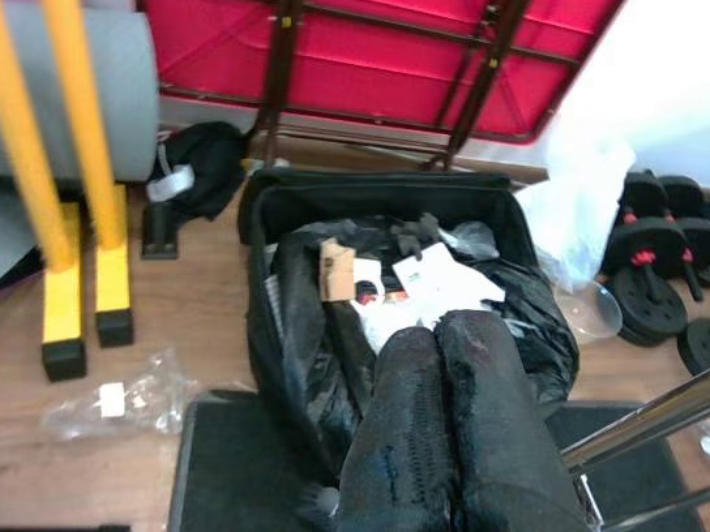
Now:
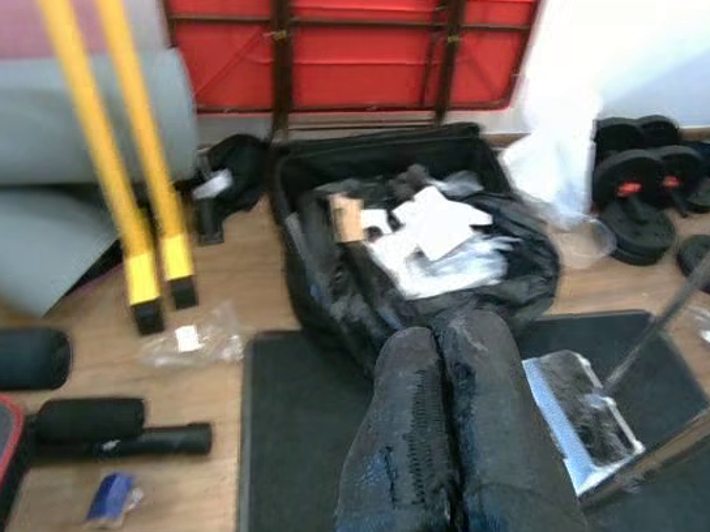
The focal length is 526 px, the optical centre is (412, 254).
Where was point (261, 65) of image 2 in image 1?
[254, 50]
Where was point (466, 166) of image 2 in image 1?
[482, 218]
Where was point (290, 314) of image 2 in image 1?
[247, 370]
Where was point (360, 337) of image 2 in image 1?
[337, 442]
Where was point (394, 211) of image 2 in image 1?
[393, 267]
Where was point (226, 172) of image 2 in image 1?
[188, 169]
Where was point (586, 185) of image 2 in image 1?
[602, 250]
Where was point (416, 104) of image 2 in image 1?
[432, 125]
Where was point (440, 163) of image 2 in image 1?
[454, 212]
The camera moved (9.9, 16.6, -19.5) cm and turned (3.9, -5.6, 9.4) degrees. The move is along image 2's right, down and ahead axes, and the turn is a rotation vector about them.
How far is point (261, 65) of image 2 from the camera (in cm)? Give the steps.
In image 1: (254, 50)
Lens distortion: small
Corrected for the turn = (254, 50) rotated by (-3.9, 5.6, -9.4) degrees = (285, 118)
Shift in y = 118 - 65 = 53 px
Pixels from centre = 118 - 254 = -136 px
Depth = (focal length × move down - pixels from centre × move ahead) / shift = (526 × 16.6 - (-136) × (-19.5)) / 53 = (8731.6 - 2652) / 53 = 6079.6 / 53 = 114.7 cm
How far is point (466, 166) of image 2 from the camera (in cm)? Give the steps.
In image 1: (482, 218)
Lens distortion: small
Corrected for the turn = (482, 218) rotated by (-3.9, 5.6, -9.4) degrees = (531, 238)
Shift in y = 238 - 166 = 72 px
Pixels from centre = 238 - 254 = -16 px
Depth = (focal length × move down - pixels from centre × move ahead) / shift = (526 × 16.6 - (-16) × (-19.5)) / 72 = (8731.6 - 312) / 72 = 8419.6 / 72 = 116.9 cm
